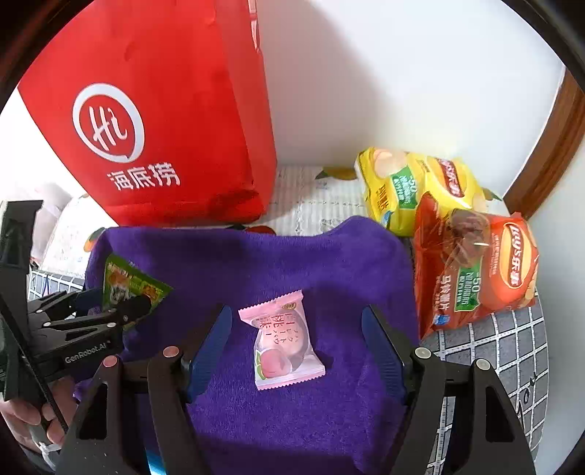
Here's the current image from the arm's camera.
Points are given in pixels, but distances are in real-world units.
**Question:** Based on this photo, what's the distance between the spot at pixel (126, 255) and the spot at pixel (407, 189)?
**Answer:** 30.9 cm

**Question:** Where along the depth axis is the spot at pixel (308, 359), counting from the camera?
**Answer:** 15.8 cm

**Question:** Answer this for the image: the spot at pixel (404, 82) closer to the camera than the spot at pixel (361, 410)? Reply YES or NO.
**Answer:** NO

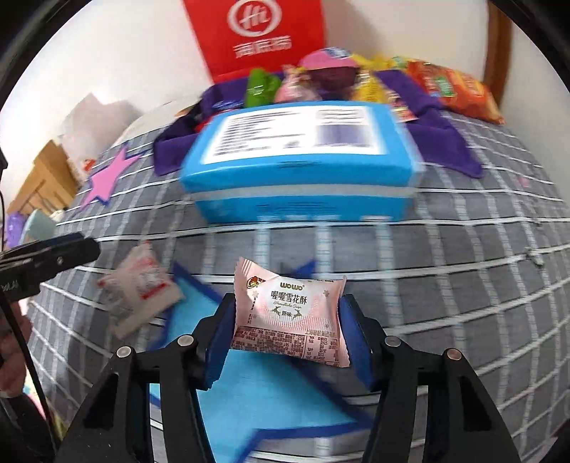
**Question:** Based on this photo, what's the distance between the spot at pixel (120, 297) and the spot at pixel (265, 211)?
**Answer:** 12.9 cm

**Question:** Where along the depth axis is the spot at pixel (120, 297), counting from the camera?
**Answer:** 12.5 cm

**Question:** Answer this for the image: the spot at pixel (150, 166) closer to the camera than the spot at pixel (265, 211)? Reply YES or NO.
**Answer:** NO

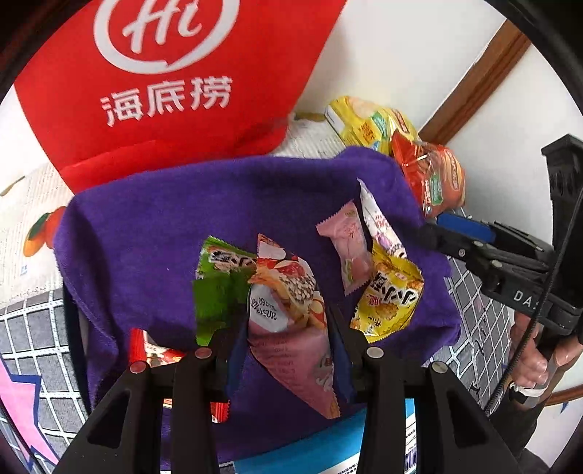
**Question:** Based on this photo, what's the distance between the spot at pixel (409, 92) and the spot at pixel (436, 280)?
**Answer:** 37.4 cm

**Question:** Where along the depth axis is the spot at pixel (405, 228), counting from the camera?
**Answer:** 21.4 cm

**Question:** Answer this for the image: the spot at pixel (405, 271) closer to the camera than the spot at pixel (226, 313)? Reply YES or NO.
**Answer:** NO

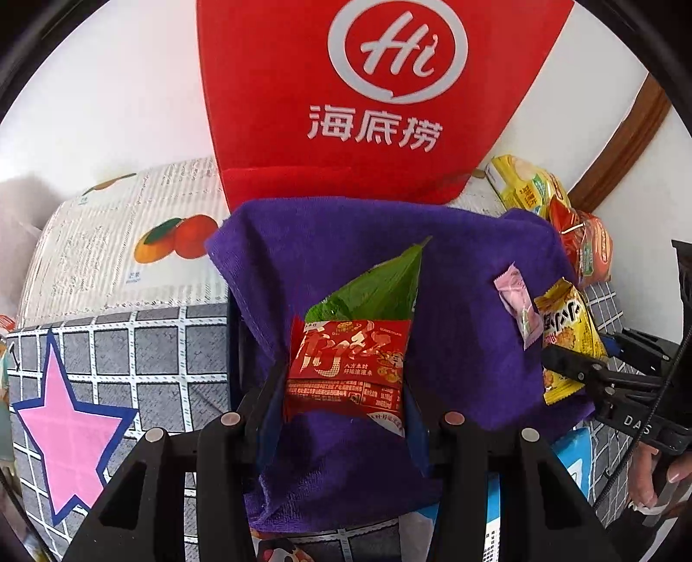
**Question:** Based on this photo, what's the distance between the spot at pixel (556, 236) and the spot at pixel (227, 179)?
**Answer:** 33.8 cm

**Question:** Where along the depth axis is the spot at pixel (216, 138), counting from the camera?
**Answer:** 14.0 cm

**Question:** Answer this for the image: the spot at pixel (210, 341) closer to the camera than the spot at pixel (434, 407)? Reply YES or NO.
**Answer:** NO

